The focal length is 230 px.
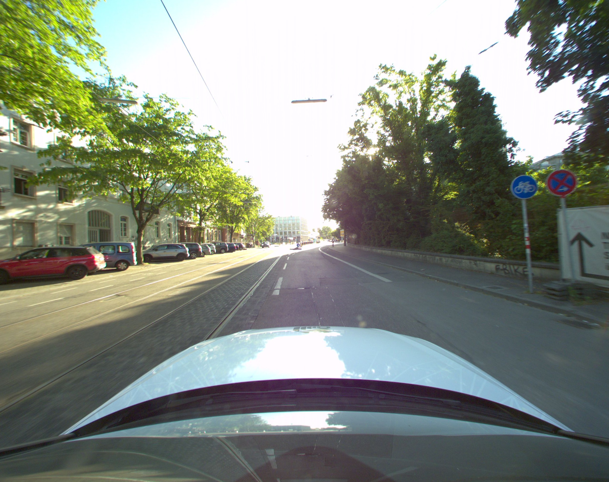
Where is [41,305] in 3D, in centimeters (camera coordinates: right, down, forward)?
(-797, 193, 679)

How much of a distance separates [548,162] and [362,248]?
23071 mm

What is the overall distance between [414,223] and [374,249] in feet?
27.6

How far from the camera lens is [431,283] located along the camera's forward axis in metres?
7.82

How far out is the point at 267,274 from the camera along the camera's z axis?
1080cm

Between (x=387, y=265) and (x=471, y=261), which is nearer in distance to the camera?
(x=471, y=261)

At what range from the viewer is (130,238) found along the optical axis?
74.6 ft

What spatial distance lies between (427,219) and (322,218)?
24144 mm

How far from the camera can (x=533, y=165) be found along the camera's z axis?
23.6 feet

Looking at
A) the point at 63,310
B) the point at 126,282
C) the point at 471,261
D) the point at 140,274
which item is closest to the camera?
the point at 63,310

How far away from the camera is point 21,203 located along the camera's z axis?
45.2 feet

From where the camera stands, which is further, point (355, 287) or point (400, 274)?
point (400, 274)

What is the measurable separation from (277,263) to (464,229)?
11.4 m

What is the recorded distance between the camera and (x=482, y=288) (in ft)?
21.5

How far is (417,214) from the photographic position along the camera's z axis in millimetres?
14537

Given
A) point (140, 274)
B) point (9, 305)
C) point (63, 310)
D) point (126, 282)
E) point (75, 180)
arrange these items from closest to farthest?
point (63, 310) → point (9, 305) → point (126, 282) → point (140, 274) → point (75, 180)

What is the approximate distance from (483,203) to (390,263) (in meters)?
5.44

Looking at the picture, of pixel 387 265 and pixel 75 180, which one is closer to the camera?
pixel 387 265

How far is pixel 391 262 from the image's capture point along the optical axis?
543 inches

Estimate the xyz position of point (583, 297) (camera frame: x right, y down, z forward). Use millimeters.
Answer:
(6036, 1253, 5004)

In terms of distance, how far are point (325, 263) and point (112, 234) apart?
65.6ft

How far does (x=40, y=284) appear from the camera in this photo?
408 inches

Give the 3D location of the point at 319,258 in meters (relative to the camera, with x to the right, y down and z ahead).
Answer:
(0.94, 1.58, 19.92)
